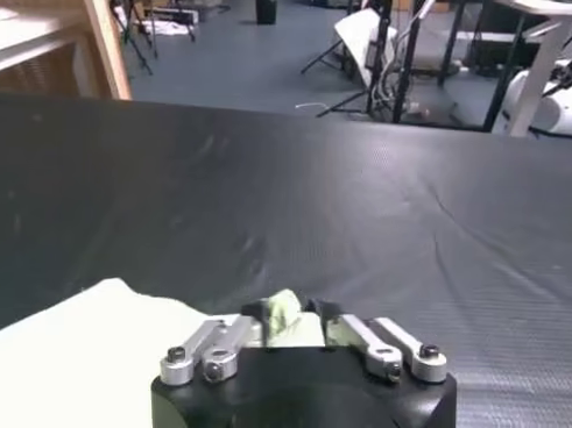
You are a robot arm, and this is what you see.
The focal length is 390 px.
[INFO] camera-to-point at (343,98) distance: 274.7 cm
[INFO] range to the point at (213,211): 30.8 cm
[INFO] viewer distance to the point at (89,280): 24.6 cm
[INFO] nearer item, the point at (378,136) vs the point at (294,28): The point at (378,136)
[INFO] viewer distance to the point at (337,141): 40.8 cm
